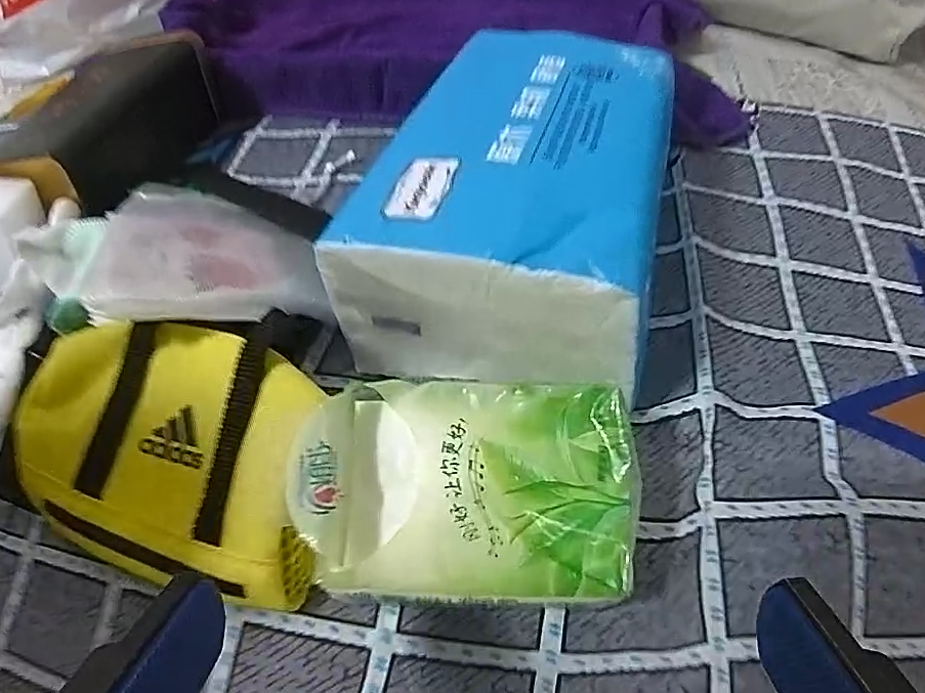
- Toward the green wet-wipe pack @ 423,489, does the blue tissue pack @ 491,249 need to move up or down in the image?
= down
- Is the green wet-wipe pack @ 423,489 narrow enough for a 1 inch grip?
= Nope.
